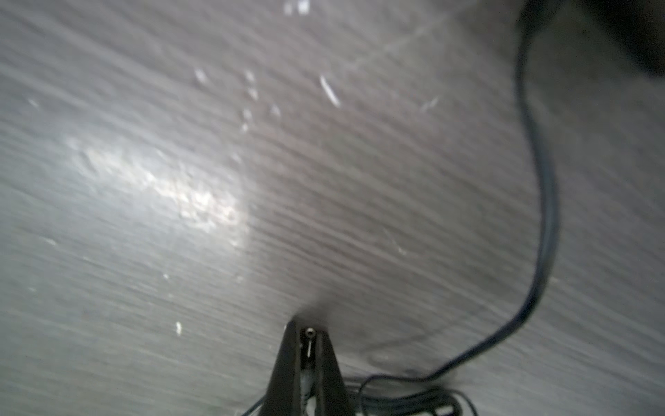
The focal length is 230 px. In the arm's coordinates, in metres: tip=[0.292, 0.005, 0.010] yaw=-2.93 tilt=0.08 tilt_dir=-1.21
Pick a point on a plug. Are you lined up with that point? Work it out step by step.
Plug: pixel (309, 332)
Going straight down, the gripper lands at: (315, 339)
Gap right in the image ≈ -0.002 m
Gap up in the image ≈ 0.005 m
Image right, in the arm's axes = (cos(yaw), sin(yaw)) = (cos(-2.93), sin(-2.93)) = (-0.978, -0.210)
Image up, in the arm's axes = (-sin(yaw), cos(yaw)) = (0.210, -0.978)
Move = gap right × image right + gap up × image up = -0.002 × (-0.978, -0.210) + 0.005 × (0.210, -0.978) = (0.003, -0.004) m
New position = tip + move = (0.292, 0.005) + (0.003, -0.004) = (0.295, 0.001) m
Distance to move = √(0.003² + (-0.004)²) = 0.005 m
Lined up (within 0.02 m)? 0.005 < 0.02, so yes
